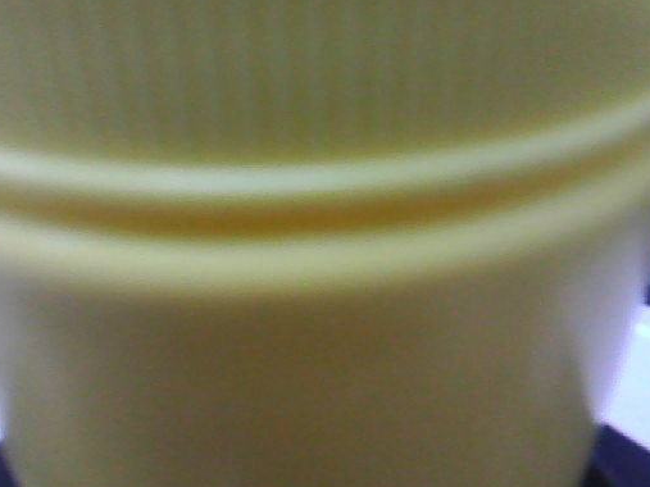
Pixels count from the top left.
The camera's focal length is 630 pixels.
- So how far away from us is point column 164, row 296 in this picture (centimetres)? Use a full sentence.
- Looking through the camera, point column 164, row 296 is about 10.3 centimetres away.
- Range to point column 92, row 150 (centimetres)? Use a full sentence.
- Point column 92, row 150 appears at a camera distance of 15.6 centimetres.
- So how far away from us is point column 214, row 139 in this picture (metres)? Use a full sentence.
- The estimated depth of point column 214, row 139 from the camera is 0.157 metres.
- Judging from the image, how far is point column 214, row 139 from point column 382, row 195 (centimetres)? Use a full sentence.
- The Euclidean distance from point column 214, row 139 to point column 382, row 195 measures 4.5 centimetres.
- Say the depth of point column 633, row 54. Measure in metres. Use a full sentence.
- Seen from the camera, point column 633, row 54 lies at a depth of 0.198 metres.
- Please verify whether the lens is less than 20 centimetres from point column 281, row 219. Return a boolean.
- True
